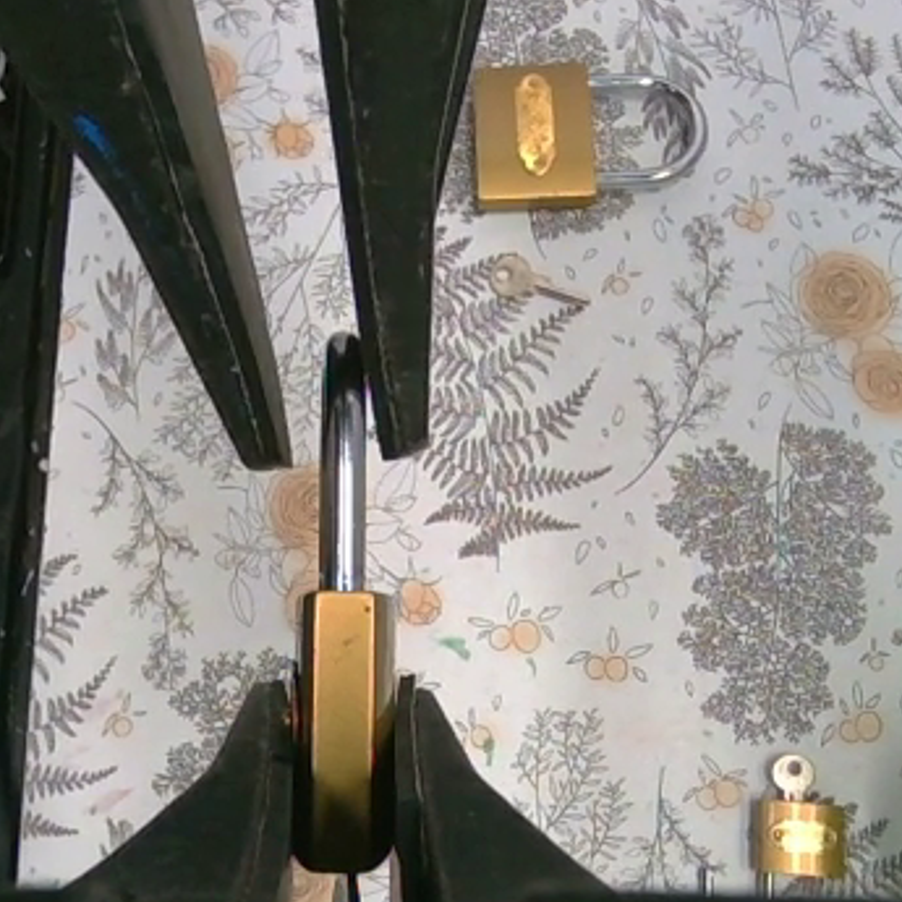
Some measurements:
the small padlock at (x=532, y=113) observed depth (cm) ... 44
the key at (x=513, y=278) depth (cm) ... 44
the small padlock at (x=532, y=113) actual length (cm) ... 10
